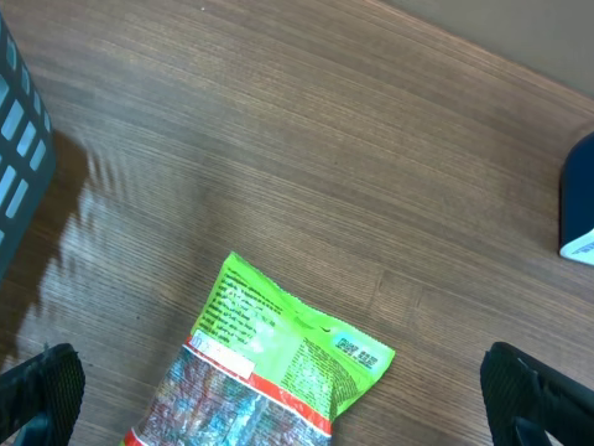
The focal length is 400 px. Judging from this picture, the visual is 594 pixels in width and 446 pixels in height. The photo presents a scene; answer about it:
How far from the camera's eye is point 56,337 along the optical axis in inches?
11.19

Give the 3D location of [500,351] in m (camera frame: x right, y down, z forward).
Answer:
(0.045, 0.029, 0.090)

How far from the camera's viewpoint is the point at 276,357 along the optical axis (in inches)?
10.67

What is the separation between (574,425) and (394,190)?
315 mm

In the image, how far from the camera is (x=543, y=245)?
38.3 centimetres

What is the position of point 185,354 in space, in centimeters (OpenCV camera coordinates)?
(-7.8, 9.2, 27.7)

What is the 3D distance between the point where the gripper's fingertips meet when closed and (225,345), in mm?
190

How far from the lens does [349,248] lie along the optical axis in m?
0.347

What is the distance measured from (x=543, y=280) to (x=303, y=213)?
9.01 inches

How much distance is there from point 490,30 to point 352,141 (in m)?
0.210

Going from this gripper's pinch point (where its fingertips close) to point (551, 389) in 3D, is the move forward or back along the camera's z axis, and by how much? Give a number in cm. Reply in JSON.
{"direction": "back", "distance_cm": 2.1}

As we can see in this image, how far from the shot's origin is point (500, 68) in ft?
1.453

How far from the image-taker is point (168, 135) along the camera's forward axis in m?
0.349

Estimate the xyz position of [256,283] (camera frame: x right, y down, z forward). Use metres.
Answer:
(-0.029, 0.043, 0.290)

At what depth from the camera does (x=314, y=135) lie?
37.6 cm

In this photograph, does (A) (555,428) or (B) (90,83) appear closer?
(A) (555,428)

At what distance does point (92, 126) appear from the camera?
0.339 m

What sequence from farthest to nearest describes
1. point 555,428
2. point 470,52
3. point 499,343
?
point 470,52
point 499,343
point 555,428

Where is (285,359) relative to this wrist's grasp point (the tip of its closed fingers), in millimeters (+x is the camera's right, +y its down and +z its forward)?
(-4, 58, 176)

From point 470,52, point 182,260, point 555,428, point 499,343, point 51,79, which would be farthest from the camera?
point 470,52

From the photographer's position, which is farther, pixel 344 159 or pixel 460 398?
pixel 344 159

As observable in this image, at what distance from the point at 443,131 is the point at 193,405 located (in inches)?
13.08

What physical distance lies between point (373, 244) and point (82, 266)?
237 millimetres

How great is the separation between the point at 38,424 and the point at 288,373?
20.3 cm

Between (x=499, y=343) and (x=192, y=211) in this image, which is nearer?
(x=499, y=343)

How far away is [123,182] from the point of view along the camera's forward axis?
329 millimetres

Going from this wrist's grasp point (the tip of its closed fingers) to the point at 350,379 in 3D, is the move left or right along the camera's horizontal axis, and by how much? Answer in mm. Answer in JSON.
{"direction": "right", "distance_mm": 41}
